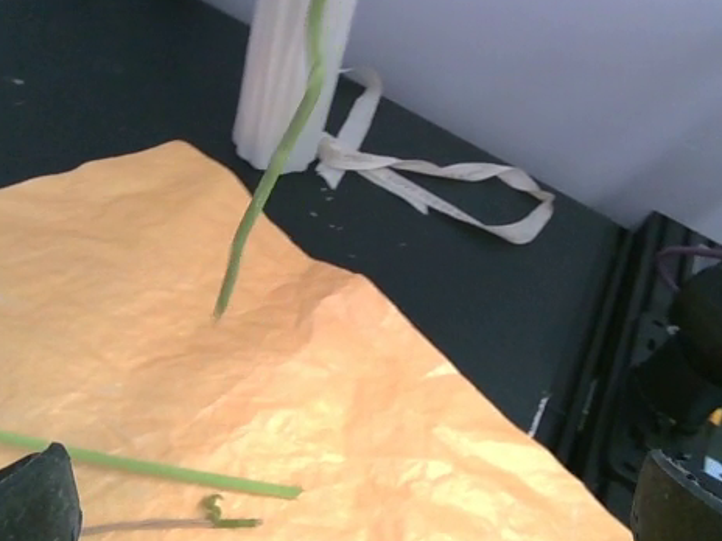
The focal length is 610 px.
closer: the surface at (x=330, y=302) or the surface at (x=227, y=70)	the surface at (x=330, y=302)
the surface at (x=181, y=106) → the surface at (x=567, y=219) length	42.7 cm
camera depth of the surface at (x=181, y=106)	62.1 cm
